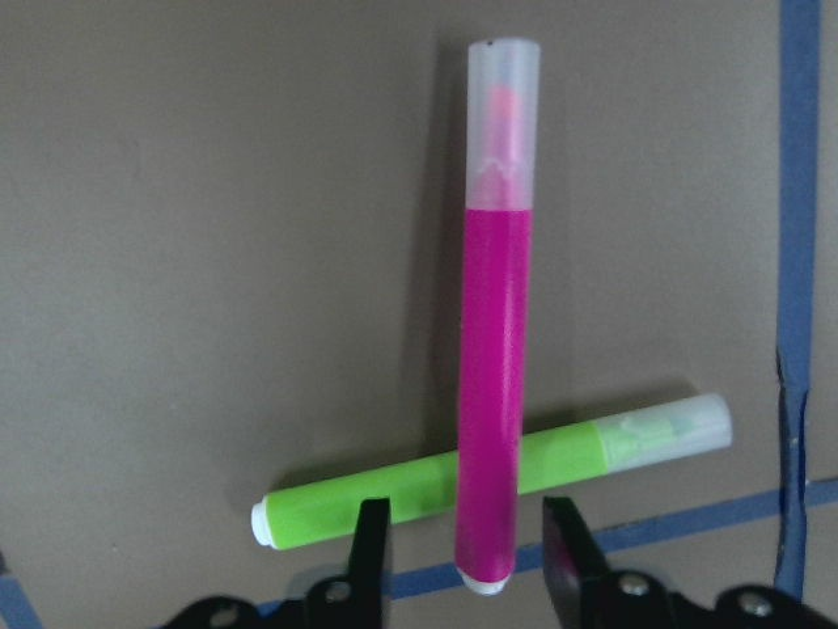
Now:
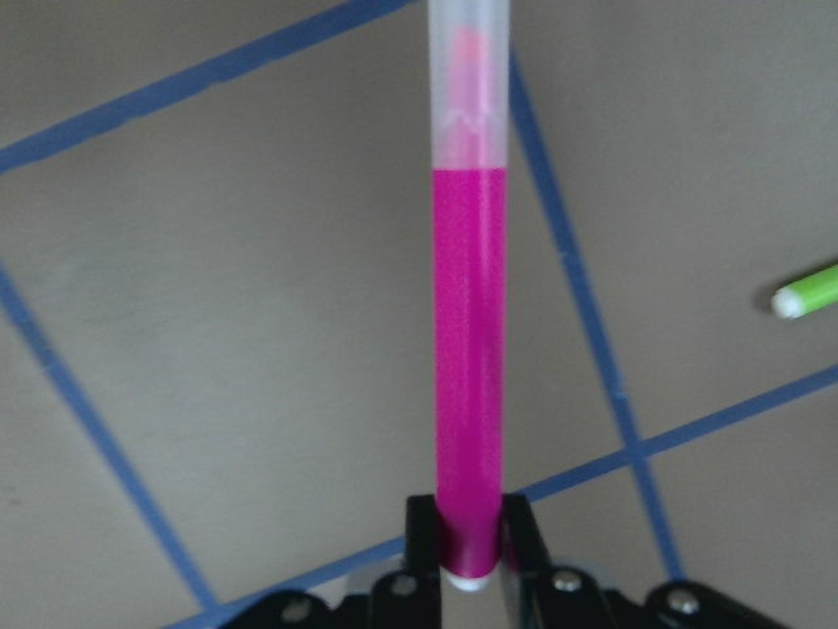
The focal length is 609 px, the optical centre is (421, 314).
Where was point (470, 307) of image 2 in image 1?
moved
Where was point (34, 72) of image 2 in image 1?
out of view
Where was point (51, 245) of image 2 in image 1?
out of view
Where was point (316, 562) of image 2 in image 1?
out of view
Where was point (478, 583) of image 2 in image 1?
moved
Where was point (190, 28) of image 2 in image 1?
out of view
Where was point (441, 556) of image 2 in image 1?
on the gripper
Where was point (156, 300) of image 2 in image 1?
out of view
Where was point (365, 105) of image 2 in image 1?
out of view
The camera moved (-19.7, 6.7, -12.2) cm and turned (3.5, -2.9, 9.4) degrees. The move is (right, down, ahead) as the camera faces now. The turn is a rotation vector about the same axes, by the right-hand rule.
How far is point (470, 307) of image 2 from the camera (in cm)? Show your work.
Same point in image 1: it moved, so can't triangulate
Depth ≈ 12.5 cm
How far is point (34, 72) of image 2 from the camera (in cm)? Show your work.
Same point in image 1: out of view, so can't triangulate
Depth ≈ 24.2 cm
